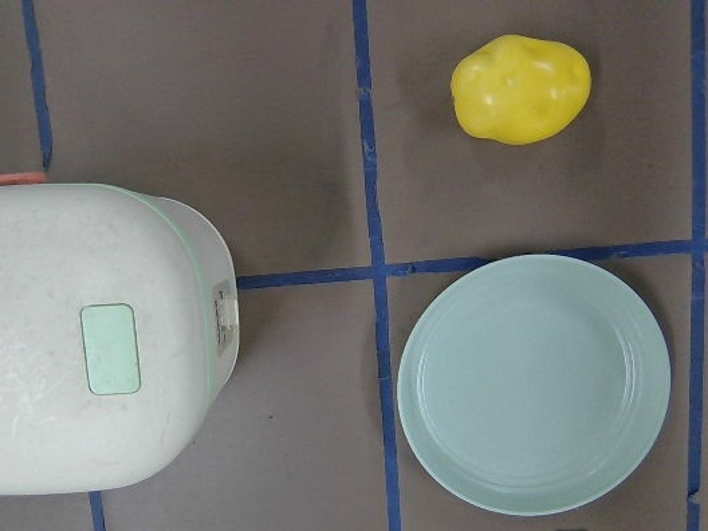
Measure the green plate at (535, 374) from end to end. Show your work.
Actual size ≈ 20.4 cm
Edge pixels: (398, 384), (669, 384)
Apparent size = 669 - 398 = 271 px
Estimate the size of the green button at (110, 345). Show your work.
Actual size ≈ 4.5 cm
Edge pixels: (106, 304), (115, 393)
Apparent size = √((115 - 106)² + (393 - 304)²) = 89 px
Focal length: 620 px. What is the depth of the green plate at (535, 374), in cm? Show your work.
Depth = focal length · actual size / apparent size = 620 · 20.4 / 271 = 46.7 cm
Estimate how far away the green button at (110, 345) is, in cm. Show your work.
Depth = focal length · actual size / apparent size = 620 · 4.5 / 89 = 31.3 cm
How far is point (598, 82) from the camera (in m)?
0.453
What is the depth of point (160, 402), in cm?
31.5
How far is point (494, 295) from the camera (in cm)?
46.9
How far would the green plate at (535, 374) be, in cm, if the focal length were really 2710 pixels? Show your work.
Depth = focal length · actual size / apparent size = 2710 · 20.4 / 271 = 204.0 cm
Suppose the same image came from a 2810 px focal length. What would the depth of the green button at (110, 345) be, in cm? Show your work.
Depth = focal length · actual size / apparent size = 2810 · 4.5 / 89 = 142.1 cm
